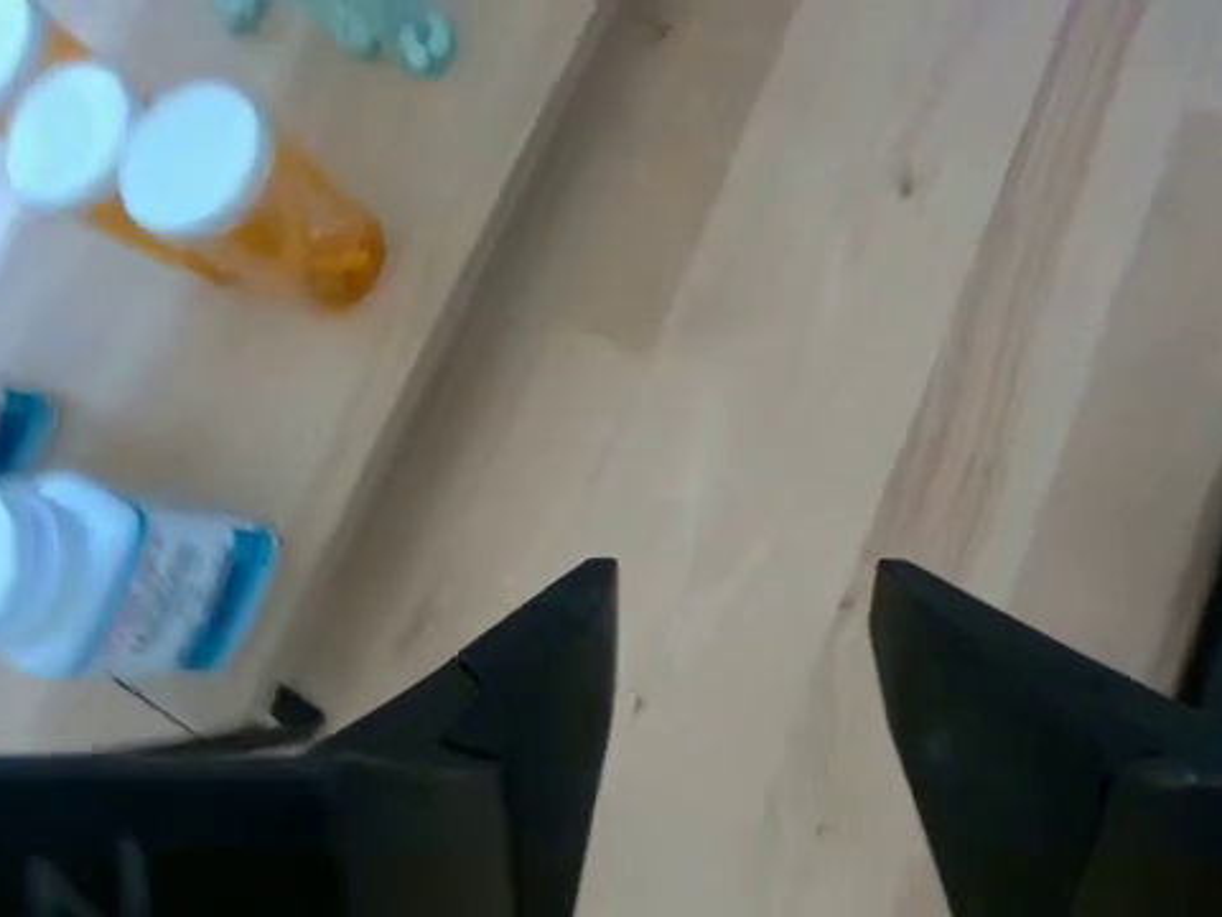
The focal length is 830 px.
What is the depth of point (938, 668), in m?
0.085
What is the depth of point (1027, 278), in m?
0.273
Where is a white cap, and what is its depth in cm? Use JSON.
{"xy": [194, 174], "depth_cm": 21.9}
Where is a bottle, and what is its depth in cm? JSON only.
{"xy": [59, 576], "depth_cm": 19.8}
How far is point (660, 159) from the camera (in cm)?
31.4
